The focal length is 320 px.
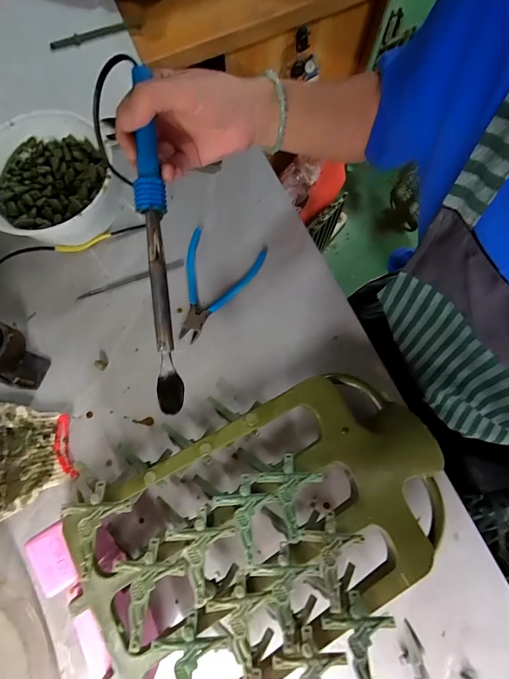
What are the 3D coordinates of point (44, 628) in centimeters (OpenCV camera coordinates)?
(-21.8, 29.9, 33.3)

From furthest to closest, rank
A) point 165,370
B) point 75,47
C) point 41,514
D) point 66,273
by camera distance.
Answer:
point 75,47 → point 66,273 → point 41,514 → point 165,370

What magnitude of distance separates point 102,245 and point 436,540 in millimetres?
514

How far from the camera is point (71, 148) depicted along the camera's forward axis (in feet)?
1.39

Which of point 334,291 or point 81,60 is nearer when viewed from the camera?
point 334,291

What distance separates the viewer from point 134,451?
37.6cm

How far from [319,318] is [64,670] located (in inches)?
18.37

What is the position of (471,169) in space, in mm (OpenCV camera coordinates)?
(158, -124, 235)

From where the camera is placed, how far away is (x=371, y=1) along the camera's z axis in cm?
57.4

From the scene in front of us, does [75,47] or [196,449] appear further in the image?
[75,47]

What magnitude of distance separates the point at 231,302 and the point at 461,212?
25.5 cm

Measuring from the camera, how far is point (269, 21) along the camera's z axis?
52.3 centimetres

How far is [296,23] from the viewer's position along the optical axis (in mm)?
547

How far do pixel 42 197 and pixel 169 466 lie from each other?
37.8 cm

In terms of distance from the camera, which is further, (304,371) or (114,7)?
(114,7)

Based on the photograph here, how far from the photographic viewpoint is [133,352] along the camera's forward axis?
0.40 metres

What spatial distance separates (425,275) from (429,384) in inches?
5.71

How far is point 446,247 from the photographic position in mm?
269

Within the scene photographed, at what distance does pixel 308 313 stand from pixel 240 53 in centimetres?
48.6

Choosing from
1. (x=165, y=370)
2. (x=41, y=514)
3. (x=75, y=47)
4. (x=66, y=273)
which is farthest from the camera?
(x=75, y=47)

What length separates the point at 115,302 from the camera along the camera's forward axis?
416 mm

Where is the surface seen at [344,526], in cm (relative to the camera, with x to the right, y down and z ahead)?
(8.5, 17.6, 30.4)

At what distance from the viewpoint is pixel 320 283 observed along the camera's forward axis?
41.5 cm
